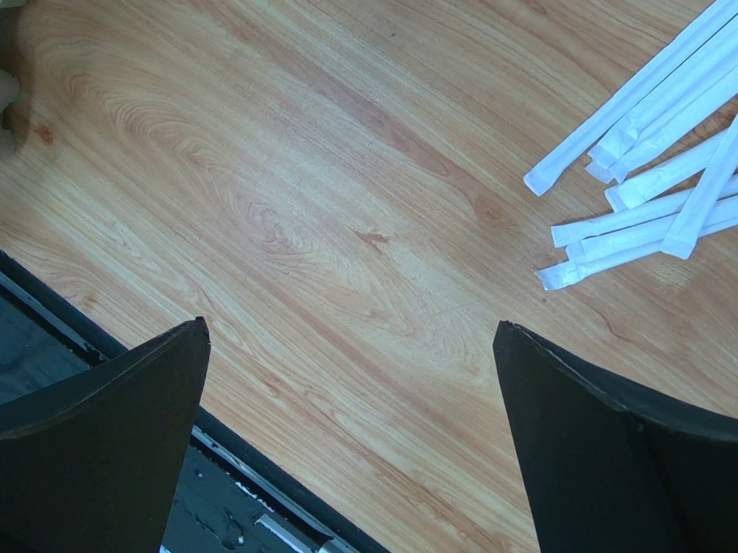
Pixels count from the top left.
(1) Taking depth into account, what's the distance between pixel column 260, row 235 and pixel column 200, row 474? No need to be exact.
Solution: 22 centimeters
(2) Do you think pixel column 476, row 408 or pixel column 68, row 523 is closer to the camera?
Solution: pixel column 68, row 523
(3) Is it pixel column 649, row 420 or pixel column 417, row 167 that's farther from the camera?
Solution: pixel column 417, row 167
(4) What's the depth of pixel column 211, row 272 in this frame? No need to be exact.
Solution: 36 centimeters
